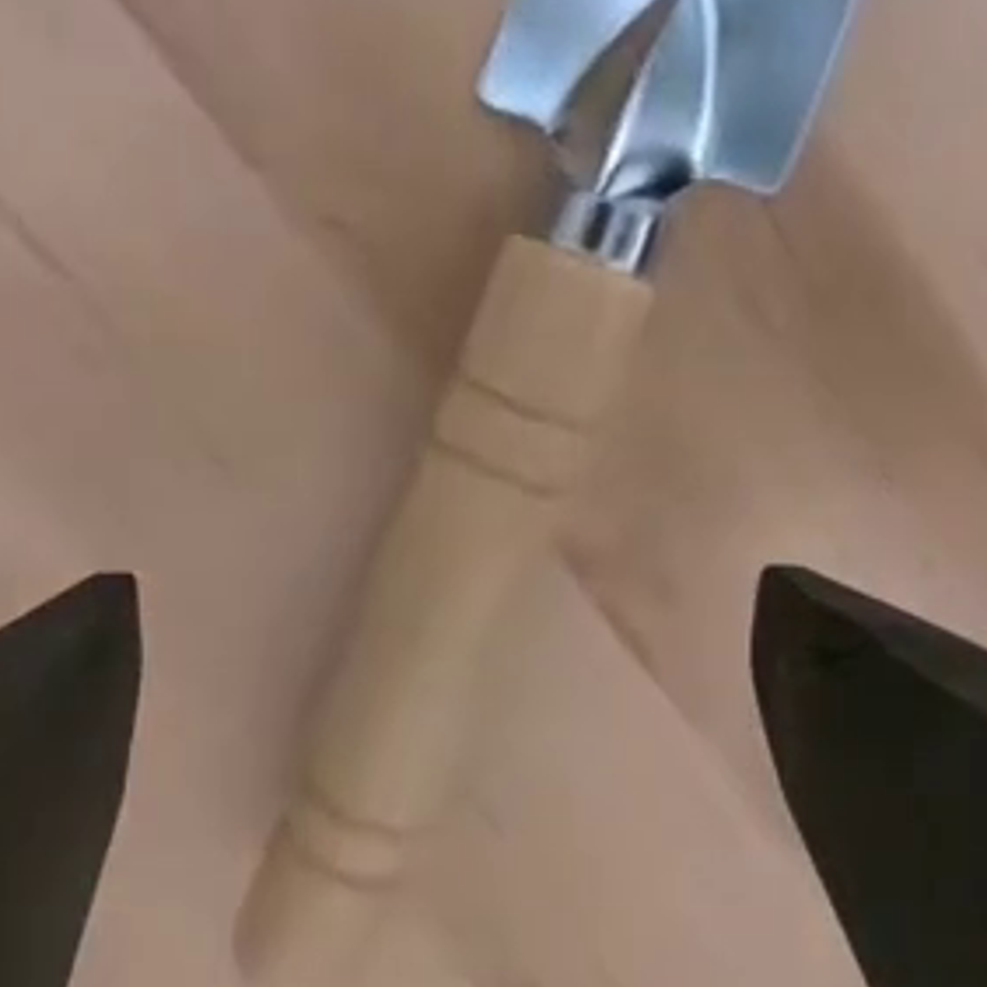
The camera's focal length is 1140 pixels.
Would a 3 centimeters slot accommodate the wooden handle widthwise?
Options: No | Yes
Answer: Yes
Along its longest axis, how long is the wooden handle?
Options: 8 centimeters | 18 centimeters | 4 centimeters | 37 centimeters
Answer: 8 centimeters
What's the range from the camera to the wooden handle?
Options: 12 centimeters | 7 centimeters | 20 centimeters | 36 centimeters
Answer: 12 centimeters
